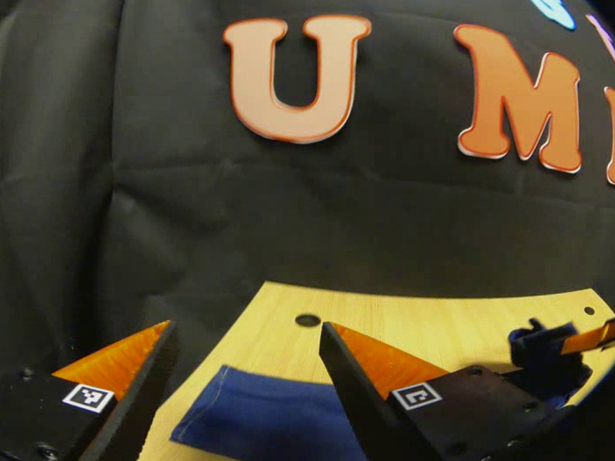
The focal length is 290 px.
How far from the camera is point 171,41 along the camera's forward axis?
505 mm

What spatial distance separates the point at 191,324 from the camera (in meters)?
0.85

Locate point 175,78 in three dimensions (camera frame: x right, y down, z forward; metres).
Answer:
(-0.316, -0.438, 0.557)

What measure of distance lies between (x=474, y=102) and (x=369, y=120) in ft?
0.82

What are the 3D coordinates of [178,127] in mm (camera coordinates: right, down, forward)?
(-323, -302, 619)

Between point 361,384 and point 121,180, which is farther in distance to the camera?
point 121,180

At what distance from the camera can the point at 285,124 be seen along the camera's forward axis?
1.881 ft

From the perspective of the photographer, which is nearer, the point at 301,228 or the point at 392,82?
the point at 392,82

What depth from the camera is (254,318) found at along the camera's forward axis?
0.69m

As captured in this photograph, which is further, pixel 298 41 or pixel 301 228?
pixel 301 228

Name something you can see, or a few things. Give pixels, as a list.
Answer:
- bench (441, 325)

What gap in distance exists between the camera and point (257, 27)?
476 mm

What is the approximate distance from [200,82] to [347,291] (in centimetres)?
76.2

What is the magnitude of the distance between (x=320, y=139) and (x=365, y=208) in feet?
0.68

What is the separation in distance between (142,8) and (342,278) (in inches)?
41.67

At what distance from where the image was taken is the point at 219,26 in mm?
494

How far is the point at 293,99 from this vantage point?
557 millimetres

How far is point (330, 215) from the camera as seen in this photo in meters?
0.69
